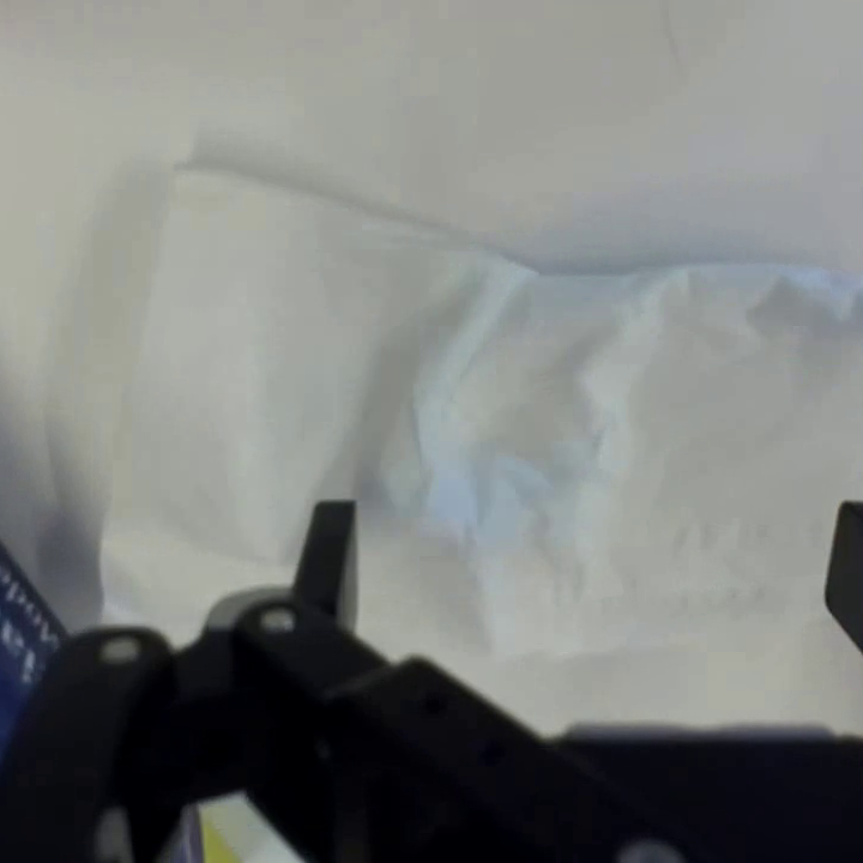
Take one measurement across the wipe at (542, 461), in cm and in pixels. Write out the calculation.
Real size ≈ 9.6 cm
Edge pixels: (511, 654), (572, 277)
Apparent size = √((572 − 511)² + (654 − 277)²) = 382 px
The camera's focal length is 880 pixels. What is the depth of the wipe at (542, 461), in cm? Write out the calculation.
Distance from the camera = focal length × real size ÷ apparent size = 880 × 9.6 ÷ 382 = 22.1 cm
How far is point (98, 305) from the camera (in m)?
0.180
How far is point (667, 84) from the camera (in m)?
0.195
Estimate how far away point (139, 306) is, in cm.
18.2
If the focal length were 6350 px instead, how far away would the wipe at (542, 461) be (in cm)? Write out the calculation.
Distance from the camera = focal length × real size ÷ apparent size = 6350 × 9.6 ÷ 382 = 159.6 cm
